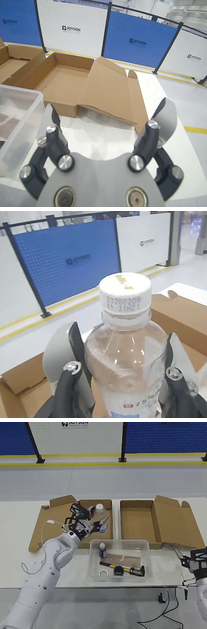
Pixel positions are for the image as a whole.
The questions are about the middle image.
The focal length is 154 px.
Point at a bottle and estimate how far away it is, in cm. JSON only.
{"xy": [124, 367], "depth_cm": 10.1}
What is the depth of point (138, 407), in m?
0.12
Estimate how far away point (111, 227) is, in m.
2.31
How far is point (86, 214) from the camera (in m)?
2.08
